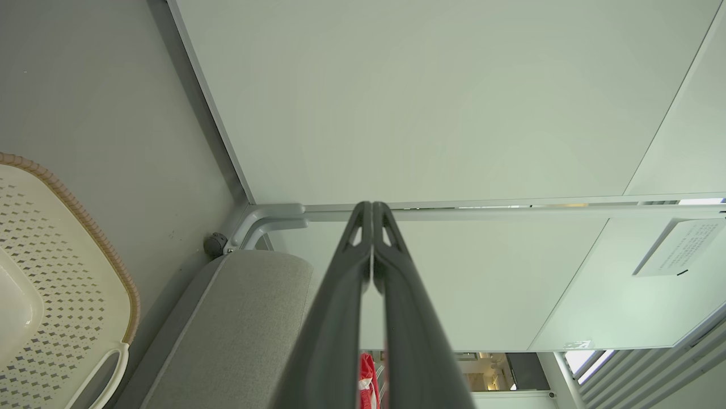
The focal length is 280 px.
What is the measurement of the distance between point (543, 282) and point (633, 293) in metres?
0.407

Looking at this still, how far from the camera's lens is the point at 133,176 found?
1.801 feet

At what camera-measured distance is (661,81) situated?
1.988ft

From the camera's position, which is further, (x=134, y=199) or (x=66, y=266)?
(x=134, y=199)

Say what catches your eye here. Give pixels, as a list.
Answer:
- white notice (678, 247)

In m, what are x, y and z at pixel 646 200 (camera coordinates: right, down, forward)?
(0.856, 0.017, 0.806)

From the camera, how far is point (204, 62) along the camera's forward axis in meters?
0.635

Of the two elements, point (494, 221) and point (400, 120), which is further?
point (494, 221)

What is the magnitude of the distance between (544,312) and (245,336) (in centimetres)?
122.2

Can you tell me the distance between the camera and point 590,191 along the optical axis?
811mm

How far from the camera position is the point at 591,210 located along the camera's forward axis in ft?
2.781

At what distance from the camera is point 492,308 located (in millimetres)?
1179

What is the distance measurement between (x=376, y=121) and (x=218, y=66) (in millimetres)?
396

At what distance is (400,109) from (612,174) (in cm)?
64.3

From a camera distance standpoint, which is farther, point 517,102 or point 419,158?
point 419,158

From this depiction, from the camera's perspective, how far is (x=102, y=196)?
1.592 ft

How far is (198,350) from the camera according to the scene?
0.489m

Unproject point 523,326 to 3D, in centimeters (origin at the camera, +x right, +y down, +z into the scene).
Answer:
(72.8, 59.7, 124.8)
